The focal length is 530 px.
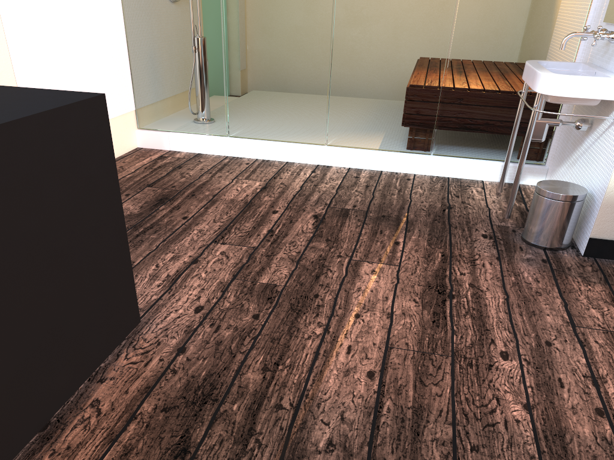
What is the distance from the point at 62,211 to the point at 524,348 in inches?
58.0

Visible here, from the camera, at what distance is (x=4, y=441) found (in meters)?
1.26

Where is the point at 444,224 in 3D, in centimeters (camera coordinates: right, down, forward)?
(70, -13, 270)

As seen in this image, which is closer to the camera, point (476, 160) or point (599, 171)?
point (599, 171)

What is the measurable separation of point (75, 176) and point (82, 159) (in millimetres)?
54

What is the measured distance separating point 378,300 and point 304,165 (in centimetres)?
173

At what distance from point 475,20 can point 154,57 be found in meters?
2.02

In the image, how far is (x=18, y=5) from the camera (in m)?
2.56

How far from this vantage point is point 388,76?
3232 millimetres

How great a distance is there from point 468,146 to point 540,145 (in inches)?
16.5

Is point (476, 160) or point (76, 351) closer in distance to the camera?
point (76, 351)

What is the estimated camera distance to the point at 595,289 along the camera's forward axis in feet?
7.04

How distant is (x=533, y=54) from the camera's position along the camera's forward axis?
3005 mm

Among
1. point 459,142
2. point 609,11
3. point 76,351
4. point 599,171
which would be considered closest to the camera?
point 76,351

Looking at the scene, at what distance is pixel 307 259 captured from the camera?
2.30 metres

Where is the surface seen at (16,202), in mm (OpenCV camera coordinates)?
(-641, -107, 1172)

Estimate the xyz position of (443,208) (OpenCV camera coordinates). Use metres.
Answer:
(0.75, -0.24, 2.91)

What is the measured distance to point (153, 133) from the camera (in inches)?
147

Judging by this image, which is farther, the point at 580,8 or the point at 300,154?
the point at 300,154

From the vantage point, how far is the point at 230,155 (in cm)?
367

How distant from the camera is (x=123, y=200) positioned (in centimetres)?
285

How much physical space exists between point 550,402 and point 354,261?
99 centimetres

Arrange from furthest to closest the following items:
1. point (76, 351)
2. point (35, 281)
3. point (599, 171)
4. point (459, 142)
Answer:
1. point (459, 142)
2. point (599, 171)
3. point (76, 351)
4. point (35, 281)
